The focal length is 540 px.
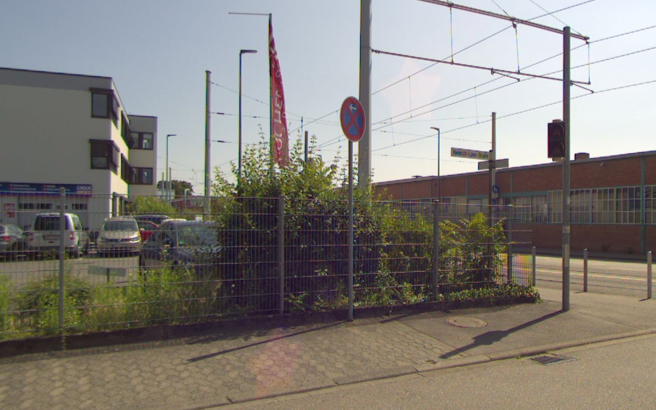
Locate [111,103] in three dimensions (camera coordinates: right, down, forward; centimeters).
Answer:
(-1647, -745, 4247)

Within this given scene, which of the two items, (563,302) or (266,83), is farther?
(266,83)

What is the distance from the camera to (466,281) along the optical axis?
836 centimetres

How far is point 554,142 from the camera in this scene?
8274mm

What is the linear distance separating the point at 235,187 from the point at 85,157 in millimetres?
34164

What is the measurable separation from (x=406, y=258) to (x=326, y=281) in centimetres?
181

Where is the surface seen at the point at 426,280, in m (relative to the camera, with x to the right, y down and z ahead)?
(1.51, 1.13, 8.14)

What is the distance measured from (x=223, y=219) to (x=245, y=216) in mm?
687

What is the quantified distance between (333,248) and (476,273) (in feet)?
10.5

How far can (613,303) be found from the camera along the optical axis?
7.81m

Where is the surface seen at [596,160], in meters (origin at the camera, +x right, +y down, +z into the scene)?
(15.51, -2.47, 29.87)

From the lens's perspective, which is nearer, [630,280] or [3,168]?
[630,280]

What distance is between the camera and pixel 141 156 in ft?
199

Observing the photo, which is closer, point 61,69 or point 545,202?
point 545,202

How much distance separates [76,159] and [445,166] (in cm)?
2726

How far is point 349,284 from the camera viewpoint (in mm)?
7790

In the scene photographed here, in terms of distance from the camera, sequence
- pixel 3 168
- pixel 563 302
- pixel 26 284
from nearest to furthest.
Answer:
pixel 26 284 → pixel 563 302 → pixel 3 168

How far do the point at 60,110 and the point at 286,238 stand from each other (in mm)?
35708

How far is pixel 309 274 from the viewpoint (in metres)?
7.67

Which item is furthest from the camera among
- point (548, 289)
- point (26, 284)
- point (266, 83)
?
point (266, 83)

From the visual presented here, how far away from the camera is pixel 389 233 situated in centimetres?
910

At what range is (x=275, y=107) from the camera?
17721 mm

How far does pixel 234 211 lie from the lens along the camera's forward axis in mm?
7738
